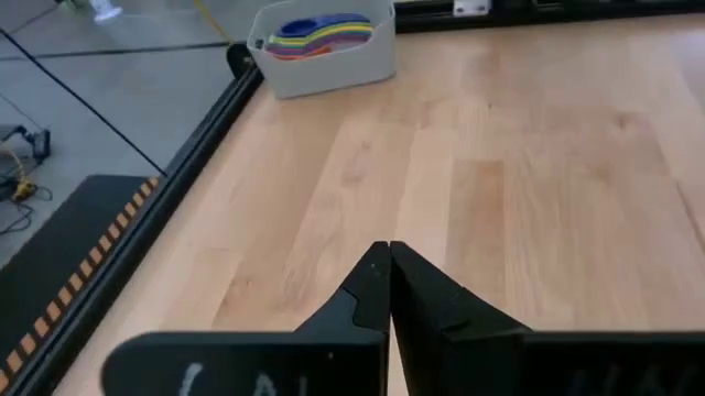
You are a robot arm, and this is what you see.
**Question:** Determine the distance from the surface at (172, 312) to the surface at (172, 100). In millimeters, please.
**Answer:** 2329 mm.

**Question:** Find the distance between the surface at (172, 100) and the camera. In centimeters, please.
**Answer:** 227.6 cm.

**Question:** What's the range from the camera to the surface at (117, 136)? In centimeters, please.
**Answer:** 212.3 cm.

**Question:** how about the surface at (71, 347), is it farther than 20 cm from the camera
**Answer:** Yes.

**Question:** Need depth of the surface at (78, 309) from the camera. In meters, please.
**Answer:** 0.317 m.

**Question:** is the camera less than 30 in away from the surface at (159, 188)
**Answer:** Yes.

